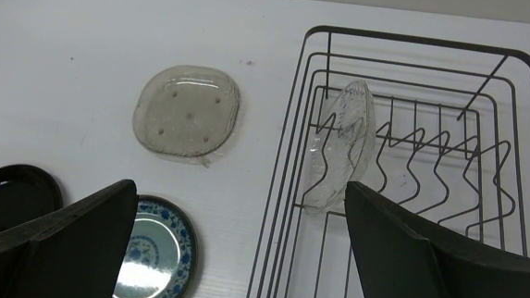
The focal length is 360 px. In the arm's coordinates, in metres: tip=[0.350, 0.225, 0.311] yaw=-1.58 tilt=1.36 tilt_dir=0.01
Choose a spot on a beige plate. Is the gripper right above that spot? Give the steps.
Beige plate: at (188, 110)
Spot straight below the gripper: (275, 282)
Gap right in the image ≈ -0.118 m
Gap up in the image ≈ 0.228 m
Image right, in the arm's axes = (cos(yaw), sin(yaw)) = (cos(-1.58), sin(-1.58)) = (-0.009, -1.000)
Image up, in the arm's axes = (-sin(yaw), cos(yaw)) = (1.000, -0.009)
Move = gap right × image right + gap up × image up = -0.118 × (-0.009, -1.000) + 0.228 × (1.000, -0.009) = (0.229, 0.116) m
New position = tip + move = (0.350, 0.225) + (0.229, 0.116) = (0.579, 0.341) m
Length of the move = √(0.229² + 0.116²) = 0.257 m
Lined up (within 0.02 m)? 0.257 ≥ 0.02, so no
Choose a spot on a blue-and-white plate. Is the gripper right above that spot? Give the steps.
Blue-and-white plate: at (147, 256)
Spot straight below the gripper: (275, 282)
Gap right in the image ≈ -0.150 m
Gap up in the image ≈ 0.028 m
Image right, in the arm's axes = (cos(yaw), sin(yaw)) = (cos(-1.58), sin(-1.58)) = (-0.009, -1.000)
Image up, in the arm's axes = (-sin(yaw), cos(yaw)) = (1.000, -0.009)
Move = gap right × image right + gap up × image up = -0.150 × (-0.009, -1.000) + 0.028 × (1.000, -0.009) = (0.029, 0.150) m
New position = tip + move = (0.350, 0.225) + (0.029, 0.150) = (0.379, 0.375) m
Length of the move = √(0.029² + 0.150²) = 0.153 m
Lined up (within 0.02 m)? 0.153 ≥ 0.02, so no
